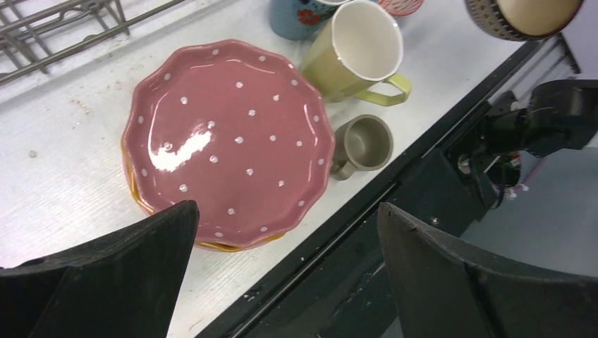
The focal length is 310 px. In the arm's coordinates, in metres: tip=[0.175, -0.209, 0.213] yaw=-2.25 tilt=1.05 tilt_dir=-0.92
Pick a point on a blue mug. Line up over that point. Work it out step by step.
Blue mug: at (300, 17)
Spot straight below the gripper: (231, 206)
Offset right in the picture ≈ 0.061 m
Offset up in the picture ≈ 0.198 m
Picture right, in the arm's axes = (cos(yaw), sin(yaw)) = (cos(-2.25), sin(-2.25)) = (-0.628, -0.778)
Picture up, in the arm's axes = (-sin(yaw), cos(yaw)) = (0.778, -0.628)
Move = offset right * picture right + offset up * picture up = 0.061 * (-0.628, -0.778) + 0.198 * (0.778, -0.628) = (0.116, -0.172) m
New position = tip + move = (0.175, -0.209) + (0.116, -0.172) = (0.291, -0.381) m
Distance to move = sqrt(0.116^2 + (-0.172)^2) = 0.207 m
Lined up before the move (within 0.02 m)? 0.207 >= 0.02, so no
